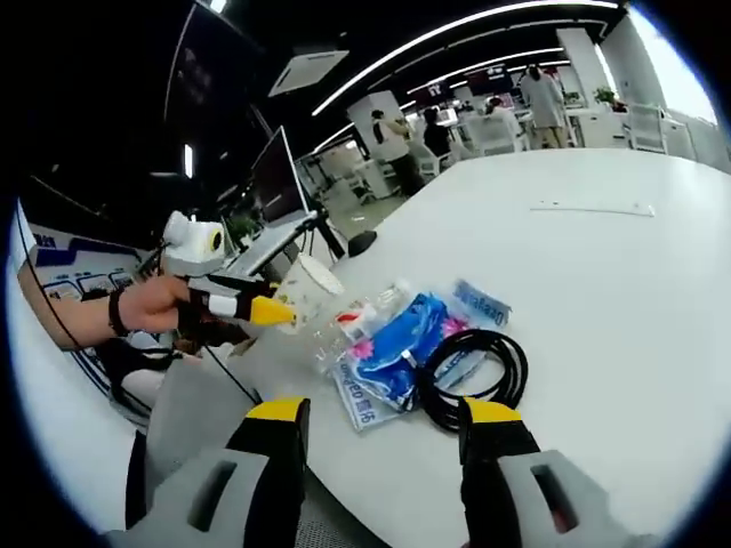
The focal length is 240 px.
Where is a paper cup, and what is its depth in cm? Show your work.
Pixel: (311, 285)
Edge pixels: (284, 280), (318, 313)
Size in pixels = sqrt((318 - 284)**2 + (313 - 280)**2) = 47 px
Actual size ~ 5.3 cm
Distance from the camera = focal length * actual size / size in pixels = 240 * 5.3 / 47 = 27.1 cm
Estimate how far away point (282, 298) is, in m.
0.256
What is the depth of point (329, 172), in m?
4.689
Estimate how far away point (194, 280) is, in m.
0.215
